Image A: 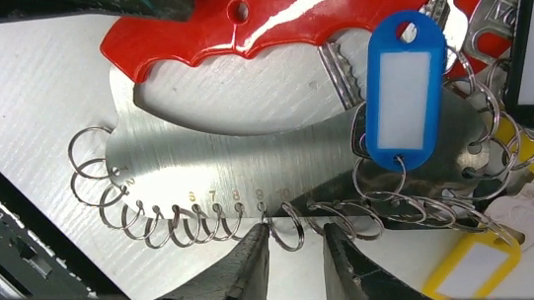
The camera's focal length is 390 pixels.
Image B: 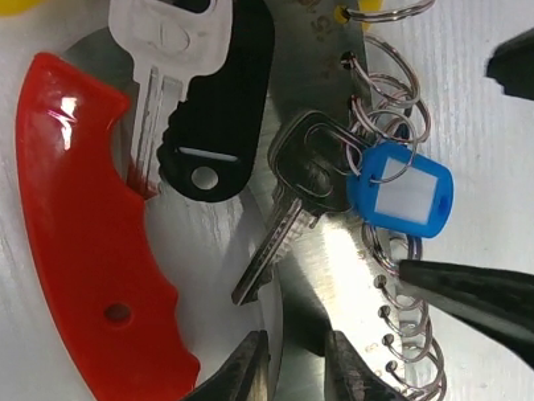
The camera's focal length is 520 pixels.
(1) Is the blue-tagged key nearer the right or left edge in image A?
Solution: right
